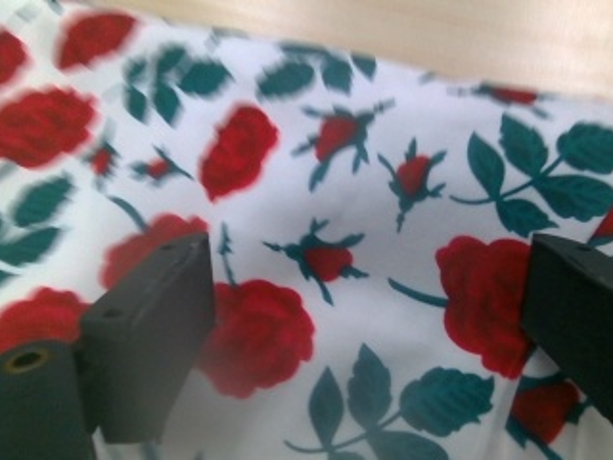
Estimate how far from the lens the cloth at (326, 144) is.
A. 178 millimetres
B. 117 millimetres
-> B
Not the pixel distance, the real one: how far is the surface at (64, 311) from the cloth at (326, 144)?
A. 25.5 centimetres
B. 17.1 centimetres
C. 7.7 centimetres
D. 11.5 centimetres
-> C
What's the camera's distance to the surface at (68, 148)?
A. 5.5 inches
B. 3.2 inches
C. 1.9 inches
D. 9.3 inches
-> A
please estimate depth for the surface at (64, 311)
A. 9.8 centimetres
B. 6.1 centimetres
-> A
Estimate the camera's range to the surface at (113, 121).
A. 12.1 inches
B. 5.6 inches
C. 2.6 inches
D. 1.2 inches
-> B
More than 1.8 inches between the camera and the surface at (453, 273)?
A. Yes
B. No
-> A
